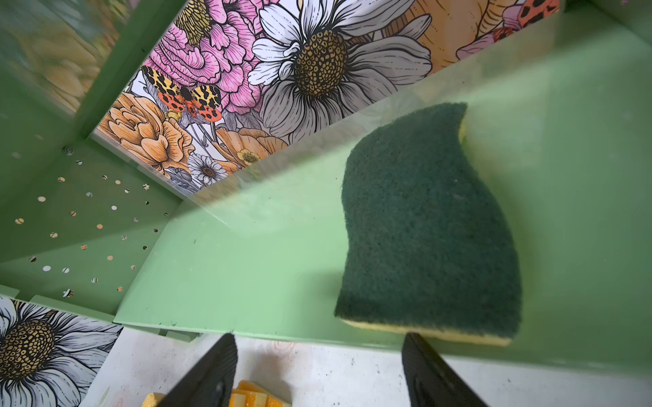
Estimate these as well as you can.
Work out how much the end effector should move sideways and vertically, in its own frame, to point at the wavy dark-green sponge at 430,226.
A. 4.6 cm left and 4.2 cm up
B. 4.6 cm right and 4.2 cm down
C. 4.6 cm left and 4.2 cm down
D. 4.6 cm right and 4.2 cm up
D.
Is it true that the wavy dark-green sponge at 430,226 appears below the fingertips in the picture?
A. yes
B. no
B.
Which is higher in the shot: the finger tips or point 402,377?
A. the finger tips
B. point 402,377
A.
